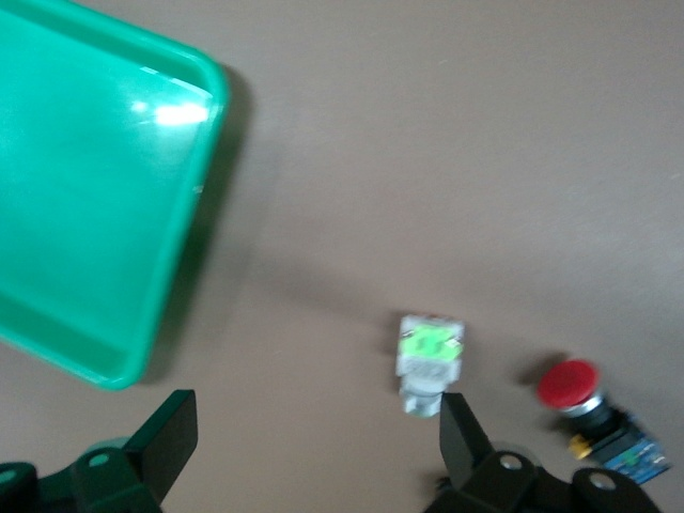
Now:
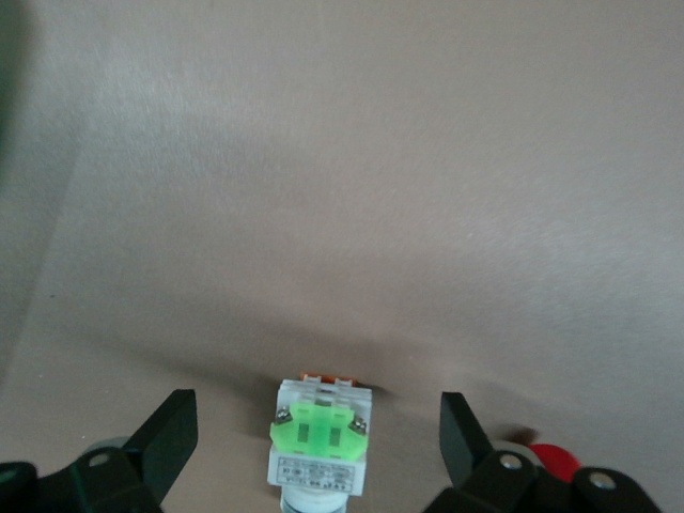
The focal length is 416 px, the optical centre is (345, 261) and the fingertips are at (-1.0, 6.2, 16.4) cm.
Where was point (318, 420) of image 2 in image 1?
[429, 337]
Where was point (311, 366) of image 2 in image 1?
[421, 308]
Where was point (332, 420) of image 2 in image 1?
[438, 337]
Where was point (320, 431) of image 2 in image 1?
[430, 343]
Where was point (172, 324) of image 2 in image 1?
[335, 284]
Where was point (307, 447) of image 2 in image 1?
[422, 352]
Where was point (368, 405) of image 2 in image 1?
[460, 329]
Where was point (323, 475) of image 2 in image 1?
[431, 369]
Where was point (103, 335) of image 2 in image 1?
[291, 291]
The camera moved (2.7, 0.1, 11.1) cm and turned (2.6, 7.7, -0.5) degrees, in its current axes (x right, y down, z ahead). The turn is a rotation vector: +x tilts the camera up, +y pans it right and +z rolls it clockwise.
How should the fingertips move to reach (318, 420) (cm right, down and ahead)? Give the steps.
Match in image 1: (429, 337)
Lens distortion: small
Without the rotation = (429, 337) rotated by (-2.6, -7.7, 0.5) degrees = (372, 356)
Shift in y = 356 - 420 = -64 px
Pixels from centre = 356 - 261 = 95 px
Depth = (focal length * move down - pixels from centre * move ahead) / shift = (416 * 0.1 - 95 * 11.1) / (-64) = (41.6 - 1054.5) / (-64) = -1012.9 / (-64) = 15.8 cm
Right of the camera = (x - centre x) * depth / focal length = (318 - 345) * 15.8 / 416 = -1.0 cm
Down from the camera = (y - centre y) * depth / focal length = (420 - 261) * 15.8 / 416 = 6.0 cm
Offset = (right, down, depth) - fingertips = (-1.0, 6.0, 15.8) - (-1.0, 6.2, 16.4) = (0.0, -0.2, -0.6) cm
Would the fingertips close on that exact spot? yes
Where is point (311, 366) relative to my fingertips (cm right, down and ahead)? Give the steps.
Match in image 1: (421, 308)
Lens distortion: small
Without the rotation = (421, 308) rotated by (-2.6, -7.7, 0.5) degrees = (364, 327)
Shift in x = 364 - 311 = 53 px
Pixels from centre = 364 - 345 = 19 px
Depth = (focal length * move right - pixels from centre * move ahead) / shift = (416 * 2.7 - 19 * 11.1) / 53 = (1123.2 - 210.9) / 53 = 912.3 / 53 = 17.2 cm
Right of the camera = (x - centre x) * depth / focal length = (311 - 345) * 17.2 / 416 = -1.4 cm
Down from the camera = (y - centre y) * depth / focal length = (366 - 261) * 17.2 / 416 = 4.3 cm
Offset = (right, down, depth) - fingertips = (-1.4, 4.3, 17.2) - (-1.0, 6.2, 16.4) = (-0.4, -1.9, 0.8) cm
Would the fingertips close on that exact spot? no
